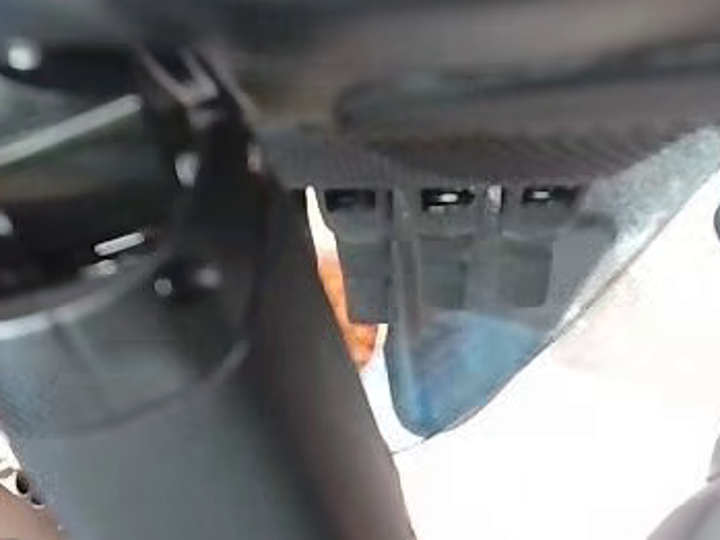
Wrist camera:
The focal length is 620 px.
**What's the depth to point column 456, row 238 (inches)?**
about 4.8 in

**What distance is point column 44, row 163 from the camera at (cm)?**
about 5.8 cm

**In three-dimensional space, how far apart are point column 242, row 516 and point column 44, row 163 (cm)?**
about 3.7 cm

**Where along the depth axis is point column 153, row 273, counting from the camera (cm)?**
about 5.1 cm

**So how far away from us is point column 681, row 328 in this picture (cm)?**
about 65.5 cm

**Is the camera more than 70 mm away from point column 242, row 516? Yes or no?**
no

